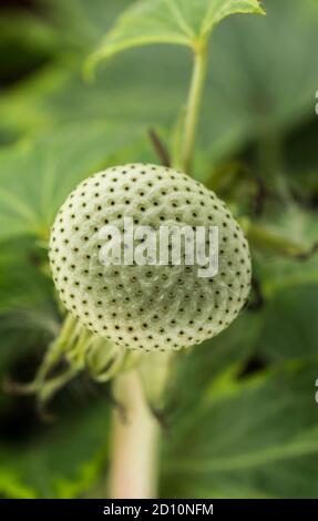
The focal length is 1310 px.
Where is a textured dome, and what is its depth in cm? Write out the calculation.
Position in the image: (145, 286)
Endpoints: (63, 204), (232, 319)
Size in the image = sqrt((232 - 63)**2 + (319 - 204)**2) = 204 px
Real size ~ 1.0 cm
Distance = focal length * real size / size in the image = 1310 * 1.0 / 204 = 6.4 cm
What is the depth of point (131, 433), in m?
0.091
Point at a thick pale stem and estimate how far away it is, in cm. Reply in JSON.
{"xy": [133, 442], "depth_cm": 9.1}
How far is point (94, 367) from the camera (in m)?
0.074
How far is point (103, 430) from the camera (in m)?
0.098
